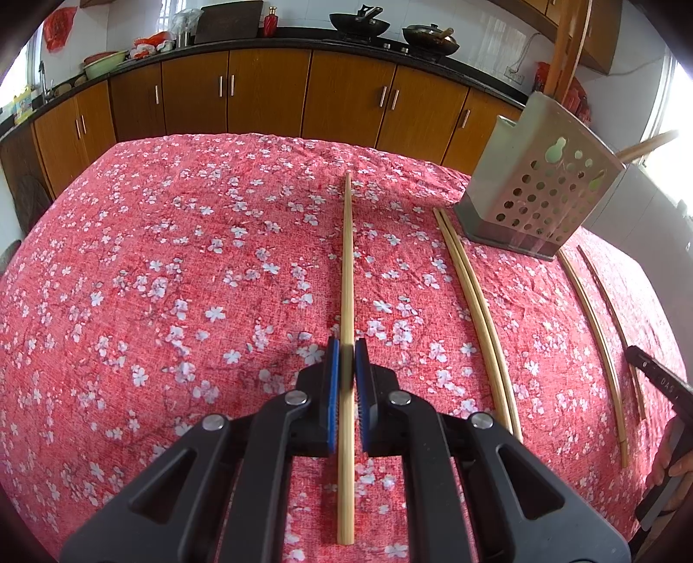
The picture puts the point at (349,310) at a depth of 14.1 cm.
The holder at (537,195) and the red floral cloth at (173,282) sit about 27.3 cm from each other.
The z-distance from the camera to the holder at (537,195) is 16.9 cm.
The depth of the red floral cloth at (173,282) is 13.5 cm.
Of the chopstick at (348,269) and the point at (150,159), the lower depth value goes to the chopstick at (348,269).
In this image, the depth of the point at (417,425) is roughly 6.0 cm.
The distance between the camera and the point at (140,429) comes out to 8.1 cm.
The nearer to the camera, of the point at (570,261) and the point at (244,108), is the point at (570,261).
